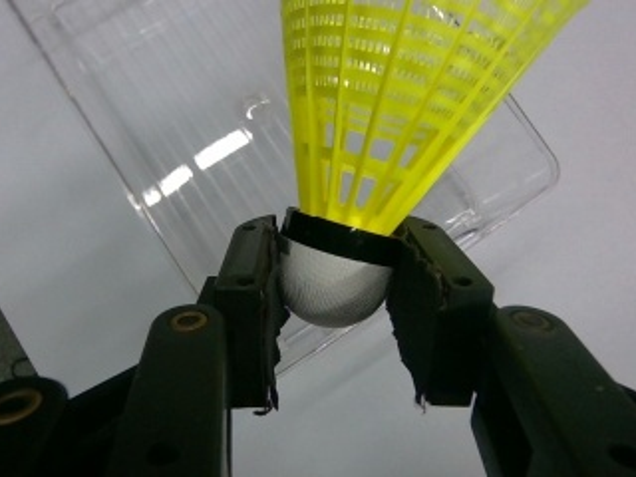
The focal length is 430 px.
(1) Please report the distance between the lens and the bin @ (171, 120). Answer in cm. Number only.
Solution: 25.3
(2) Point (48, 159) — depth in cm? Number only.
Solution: 24.5
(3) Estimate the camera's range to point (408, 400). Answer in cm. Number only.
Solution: 24.4
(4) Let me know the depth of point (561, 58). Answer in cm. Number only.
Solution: 27.6
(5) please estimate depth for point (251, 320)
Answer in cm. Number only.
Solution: 7.5
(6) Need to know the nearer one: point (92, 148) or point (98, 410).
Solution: point (98, 410)
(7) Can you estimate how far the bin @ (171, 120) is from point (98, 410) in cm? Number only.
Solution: 22.0
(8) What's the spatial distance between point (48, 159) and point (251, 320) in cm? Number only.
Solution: 23.4
